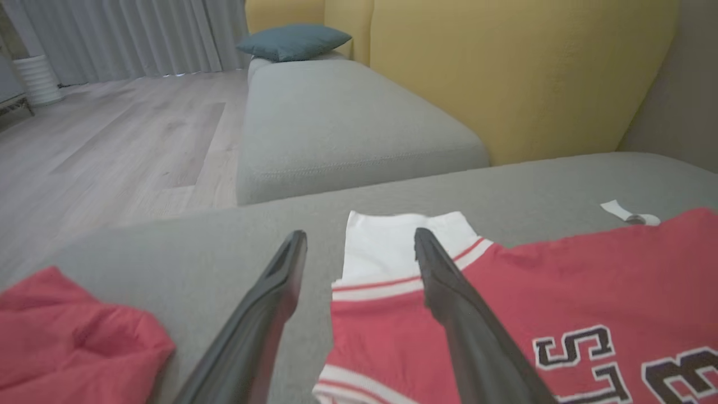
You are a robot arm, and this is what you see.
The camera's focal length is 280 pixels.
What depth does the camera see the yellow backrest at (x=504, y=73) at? 1.9 feet
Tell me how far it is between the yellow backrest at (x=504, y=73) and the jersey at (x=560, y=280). 1.7 feet
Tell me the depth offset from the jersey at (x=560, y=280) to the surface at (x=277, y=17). 6.5 feet
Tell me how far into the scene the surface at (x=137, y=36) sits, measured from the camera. 8.8 feet
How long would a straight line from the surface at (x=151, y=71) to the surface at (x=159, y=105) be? 4.5 feet
